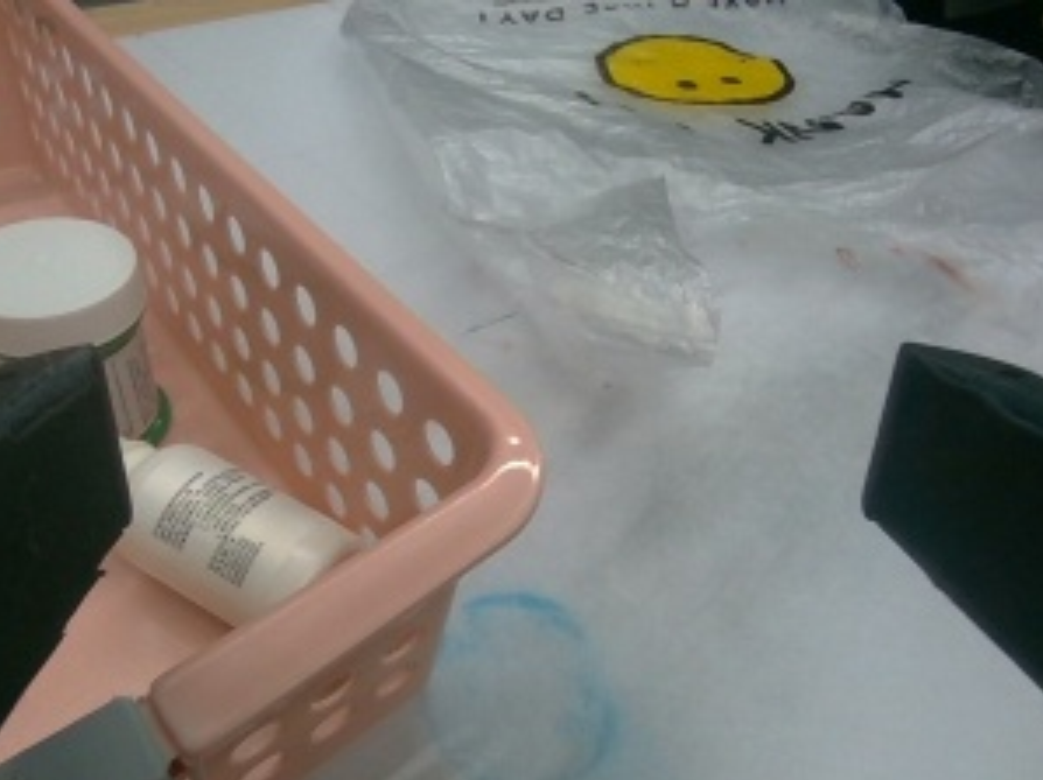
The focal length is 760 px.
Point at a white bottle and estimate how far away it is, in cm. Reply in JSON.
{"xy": [225, 536], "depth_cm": 15.9}
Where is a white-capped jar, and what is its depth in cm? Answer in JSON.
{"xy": [43, 274], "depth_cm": 17.4}
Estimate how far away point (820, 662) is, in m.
0.19
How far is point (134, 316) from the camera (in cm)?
18.2
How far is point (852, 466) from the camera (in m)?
0.24
